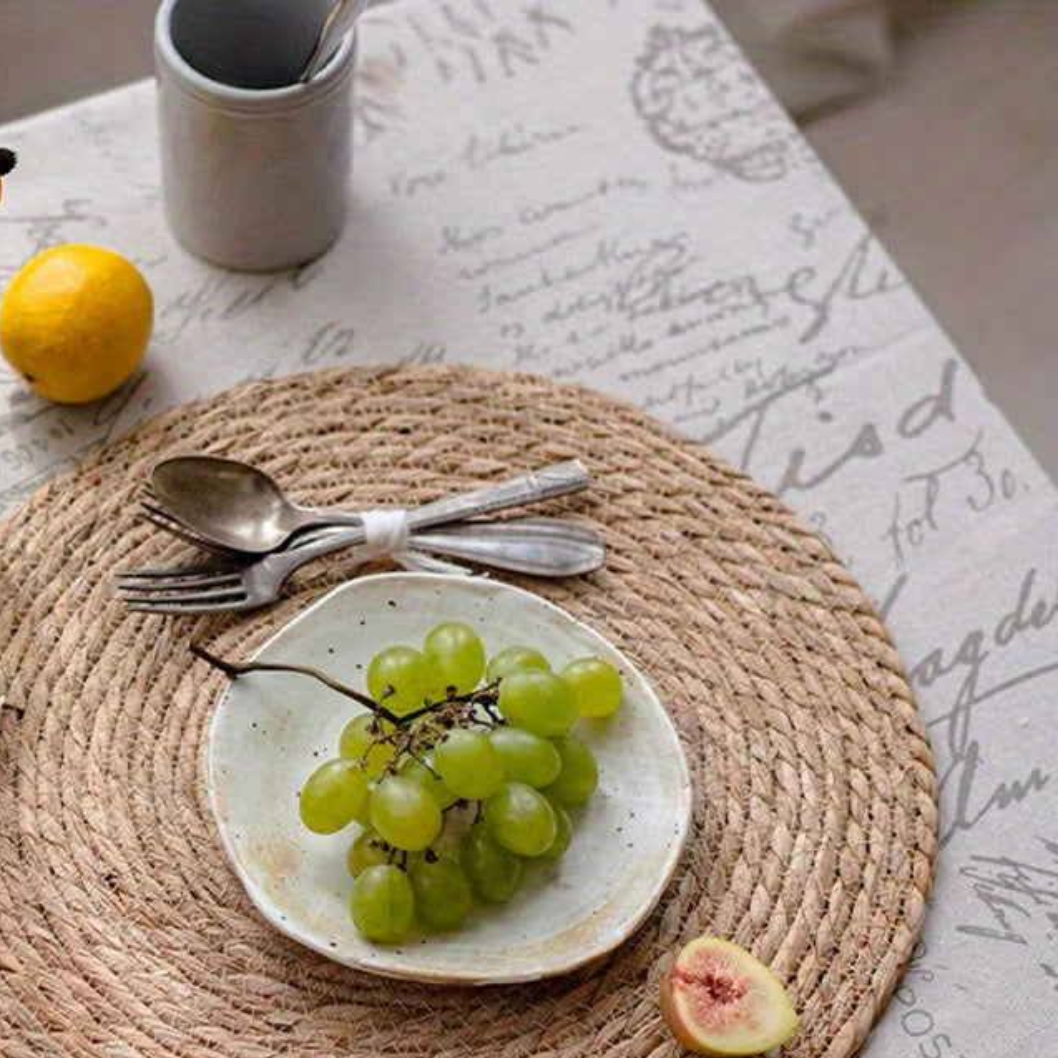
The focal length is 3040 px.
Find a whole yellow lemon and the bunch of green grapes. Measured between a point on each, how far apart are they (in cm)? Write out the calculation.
Whole yellow lemon: pixel (75, 321), depth ≈ 119.1 cm
Bunch of green grapes: pixel (457, 776), depth ≈ 107.9 cm
Gap in the image plane ≈ 22.8 cm
Depth gap = 119.1 - 107.9 = 11.2 cm
Distance = √(gap in the image plane² + depth gap²) = √(22.8² + 11.2²) = 25.4 cm
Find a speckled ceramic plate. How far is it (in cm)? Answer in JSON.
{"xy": [308, 736], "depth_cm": 114.0}
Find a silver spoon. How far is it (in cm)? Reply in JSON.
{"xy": [235, 504], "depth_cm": 118.3}
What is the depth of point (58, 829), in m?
1.124
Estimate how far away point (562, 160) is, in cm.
132.1
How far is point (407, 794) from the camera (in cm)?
107.3
